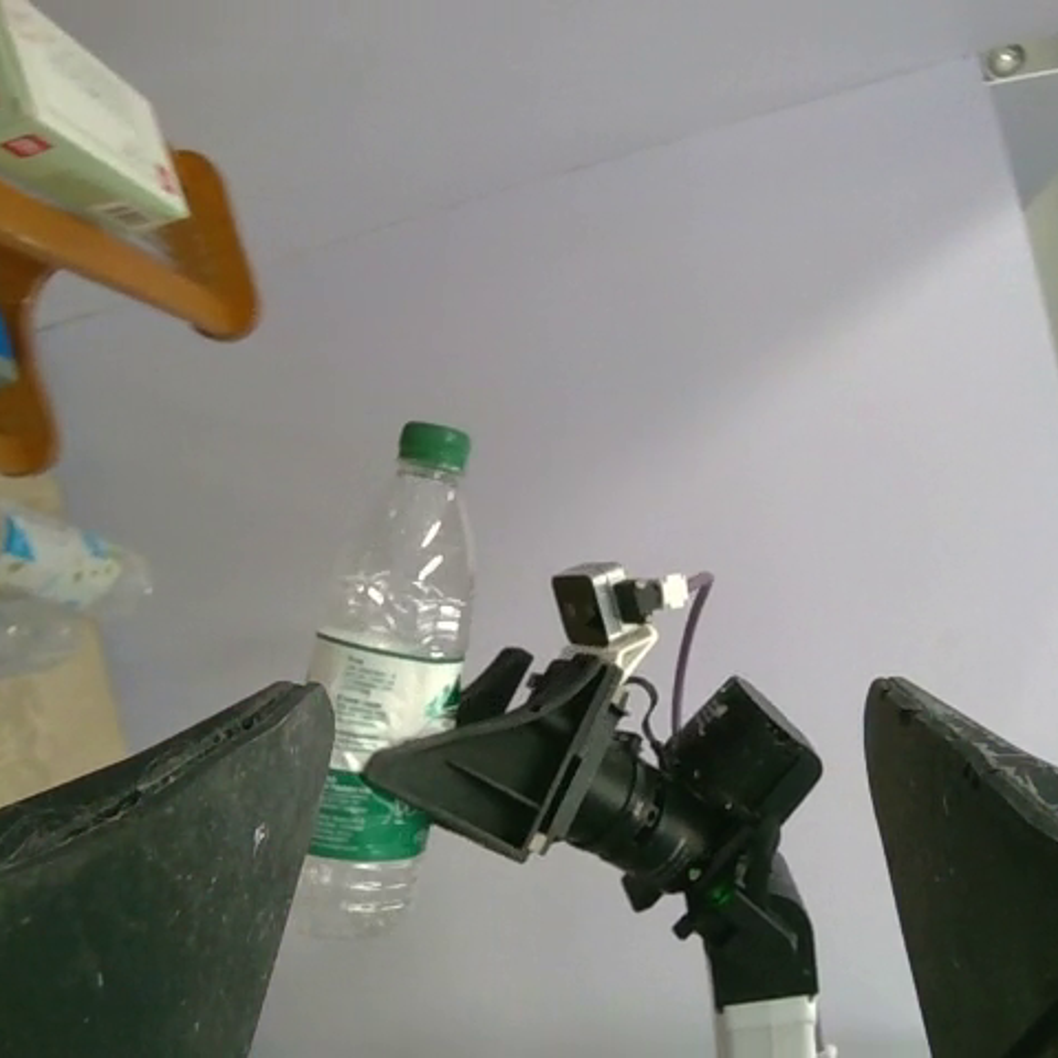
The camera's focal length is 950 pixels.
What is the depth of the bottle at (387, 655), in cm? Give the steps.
True span ≈ 23.3 cm
Opposite edges: (345, 935), (423, 423)
Apparent span = sqrt((423 - 345)^2 + (935 - 423)^2) = 518 px
Distance from the camera = focal length * true span / apparent span = 950 * 23.3 / 518 = 42.7 cm
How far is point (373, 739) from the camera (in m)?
0.40
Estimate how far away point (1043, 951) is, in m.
0.08
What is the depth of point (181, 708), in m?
0.87
